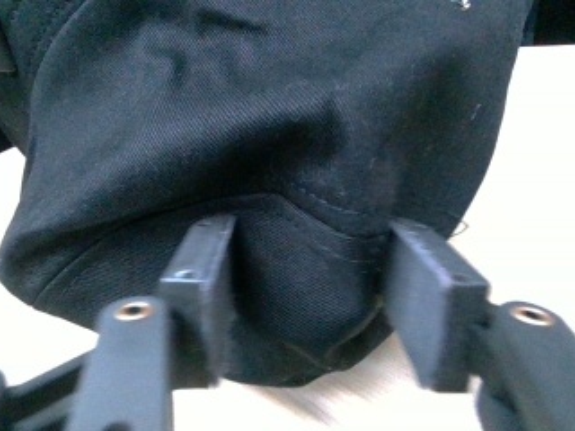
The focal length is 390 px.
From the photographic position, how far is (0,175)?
0.479 m

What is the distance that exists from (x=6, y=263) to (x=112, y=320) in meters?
0.081

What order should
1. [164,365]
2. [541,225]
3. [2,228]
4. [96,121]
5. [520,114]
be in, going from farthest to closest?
[2,228] > [520,114] > [541,225] > [96,121] > [164,365]

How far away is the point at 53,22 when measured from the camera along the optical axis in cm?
12.3

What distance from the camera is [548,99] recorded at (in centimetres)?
31.8

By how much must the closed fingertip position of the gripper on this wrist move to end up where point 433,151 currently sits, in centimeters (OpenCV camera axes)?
(4.2, -2.6, 1.0)

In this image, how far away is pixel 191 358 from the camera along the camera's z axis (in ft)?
0.236

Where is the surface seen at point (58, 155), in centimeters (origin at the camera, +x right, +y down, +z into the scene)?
(-7.4, -2.0, 12.3)

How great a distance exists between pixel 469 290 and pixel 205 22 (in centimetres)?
9.8

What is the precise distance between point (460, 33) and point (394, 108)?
0.101 feet

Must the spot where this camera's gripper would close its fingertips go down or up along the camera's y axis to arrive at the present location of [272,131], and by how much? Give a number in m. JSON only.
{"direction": "up", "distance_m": 0.028}

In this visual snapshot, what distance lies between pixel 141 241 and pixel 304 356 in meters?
0.062

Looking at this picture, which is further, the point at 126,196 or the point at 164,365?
the point at 126,196

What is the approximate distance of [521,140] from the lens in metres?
0.276

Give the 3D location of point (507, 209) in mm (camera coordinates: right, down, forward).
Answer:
(123, -4, 223)

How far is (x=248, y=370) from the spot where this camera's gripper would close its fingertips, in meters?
0.056

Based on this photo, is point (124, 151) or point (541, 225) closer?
point (124, 151)

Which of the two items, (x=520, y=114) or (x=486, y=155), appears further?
(x=520, y=114)

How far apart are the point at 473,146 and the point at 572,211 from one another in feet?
0.403

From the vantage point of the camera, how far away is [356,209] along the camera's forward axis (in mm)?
101

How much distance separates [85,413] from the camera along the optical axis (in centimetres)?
4.5

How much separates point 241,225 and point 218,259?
21 mm

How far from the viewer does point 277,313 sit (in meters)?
0.097

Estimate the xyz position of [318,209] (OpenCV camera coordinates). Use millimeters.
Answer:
(8, -2, 108)

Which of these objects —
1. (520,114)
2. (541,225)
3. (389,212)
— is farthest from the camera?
(520,114)

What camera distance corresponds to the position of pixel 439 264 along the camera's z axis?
74mm

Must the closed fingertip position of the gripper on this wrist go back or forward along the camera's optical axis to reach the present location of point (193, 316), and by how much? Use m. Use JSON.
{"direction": "back", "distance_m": 0.044}
